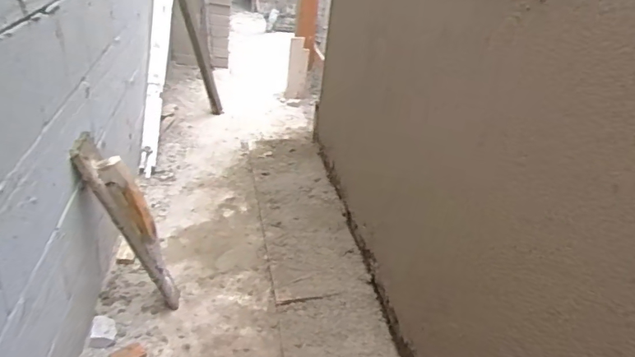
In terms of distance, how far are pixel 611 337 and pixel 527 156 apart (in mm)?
283

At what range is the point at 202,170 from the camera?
2050 mm

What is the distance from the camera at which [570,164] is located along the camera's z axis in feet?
2.149

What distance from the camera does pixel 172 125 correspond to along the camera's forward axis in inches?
91.53

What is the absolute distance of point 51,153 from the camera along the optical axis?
0.881 metres

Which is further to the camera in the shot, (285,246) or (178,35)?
(178,35)

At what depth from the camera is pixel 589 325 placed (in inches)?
24.97

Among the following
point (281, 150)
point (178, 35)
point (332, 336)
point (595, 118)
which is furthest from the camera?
point (178, 35)

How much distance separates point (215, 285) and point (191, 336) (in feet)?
0.638

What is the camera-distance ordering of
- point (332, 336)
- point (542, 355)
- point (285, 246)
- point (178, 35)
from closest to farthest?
point (542, 355) → point (332, 336) → point (285, 246) → point (178, 35)

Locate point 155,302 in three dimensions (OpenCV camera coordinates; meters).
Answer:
(-0.456, 0.349, 1.328)

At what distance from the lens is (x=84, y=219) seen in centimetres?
112.0

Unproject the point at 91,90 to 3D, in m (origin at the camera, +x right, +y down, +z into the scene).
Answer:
(-0.543, -0.211, 1.133)

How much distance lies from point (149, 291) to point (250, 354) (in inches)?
14.84

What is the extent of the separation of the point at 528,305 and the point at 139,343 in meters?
0.952

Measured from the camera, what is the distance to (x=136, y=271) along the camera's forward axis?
1452mm

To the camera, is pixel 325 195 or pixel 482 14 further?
pixel 325 195

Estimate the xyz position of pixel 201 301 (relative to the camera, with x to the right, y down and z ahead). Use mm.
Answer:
(-338, 360, 1380)

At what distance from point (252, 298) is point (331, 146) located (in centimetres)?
80.2

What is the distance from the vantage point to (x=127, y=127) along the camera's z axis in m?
1.620

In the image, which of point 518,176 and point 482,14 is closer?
point 518,176

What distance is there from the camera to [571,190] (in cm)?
65.4

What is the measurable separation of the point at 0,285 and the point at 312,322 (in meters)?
0.817
